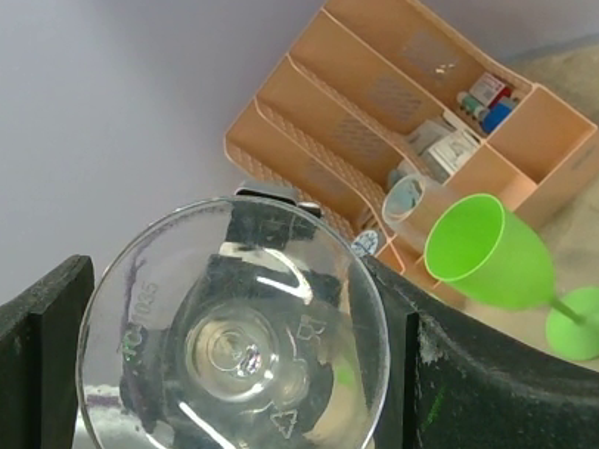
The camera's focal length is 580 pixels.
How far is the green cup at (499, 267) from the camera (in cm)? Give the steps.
True size ~ 10.8 cm
Edges: (441, 216), (541, 304)
Size in the image = sqrt((541 - 441)**2 + (304 - 216)**2) = 133 px
Distance = focal length * true size / size in the image = 580 * 10.8 / 133 = 47.1 cm
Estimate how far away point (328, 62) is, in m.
0.849
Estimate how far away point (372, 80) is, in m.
0.863
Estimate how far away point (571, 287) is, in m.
0.559
